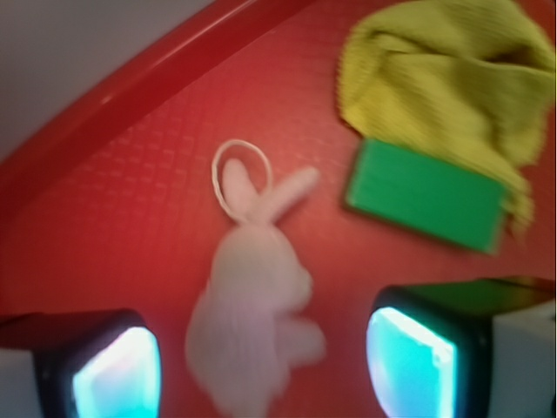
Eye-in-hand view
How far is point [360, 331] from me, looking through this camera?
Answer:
Maybe 12.6 cm.
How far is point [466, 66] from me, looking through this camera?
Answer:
Maybe 10.0 cm.
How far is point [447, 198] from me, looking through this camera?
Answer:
Maybe 11.0 cm.
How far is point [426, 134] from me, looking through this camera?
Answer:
Maybe 11.4 cm.
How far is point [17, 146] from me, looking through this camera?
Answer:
Maybe 13.0 cm.
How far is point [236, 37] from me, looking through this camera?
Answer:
Maybe 13.1 cm.
